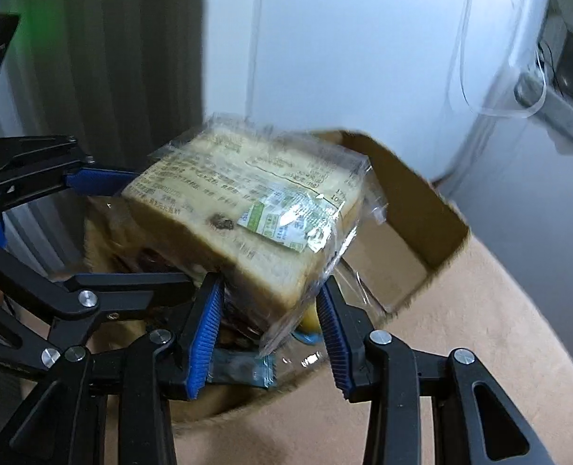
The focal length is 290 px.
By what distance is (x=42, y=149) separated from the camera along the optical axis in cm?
11.4

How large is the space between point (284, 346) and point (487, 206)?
2.184ft

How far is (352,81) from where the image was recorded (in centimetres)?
25.2

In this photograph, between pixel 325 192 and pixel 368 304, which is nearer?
pixel 325 192

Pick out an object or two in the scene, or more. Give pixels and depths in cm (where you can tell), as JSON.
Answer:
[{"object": "white wall", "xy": [359, 28], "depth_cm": 20.8}, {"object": "open cardboard box", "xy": [407, 217], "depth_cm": 24.9}, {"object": "tan table", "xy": [517, 338]}]

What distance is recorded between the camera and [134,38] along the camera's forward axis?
21.1cm

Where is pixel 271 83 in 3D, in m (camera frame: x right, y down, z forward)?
(-0.010, -0.116, 0.204)

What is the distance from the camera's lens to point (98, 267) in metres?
0.15

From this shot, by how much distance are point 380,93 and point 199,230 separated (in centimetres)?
28.0

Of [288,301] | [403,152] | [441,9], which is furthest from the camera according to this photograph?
[403,152]

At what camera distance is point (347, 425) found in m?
0.15

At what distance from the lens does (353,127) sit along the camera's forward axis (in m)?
0.31

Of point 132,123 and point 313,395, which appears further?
point 132,123

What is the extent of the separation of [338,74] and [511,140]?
0.53 m

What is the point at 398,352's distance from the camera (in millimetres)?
68

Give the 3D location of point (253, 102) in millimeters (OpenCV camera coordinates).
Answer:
(-25, -100, 206)

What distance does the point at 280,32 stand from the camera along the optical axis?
174mm

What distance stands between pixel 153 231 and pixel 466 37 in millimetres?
471
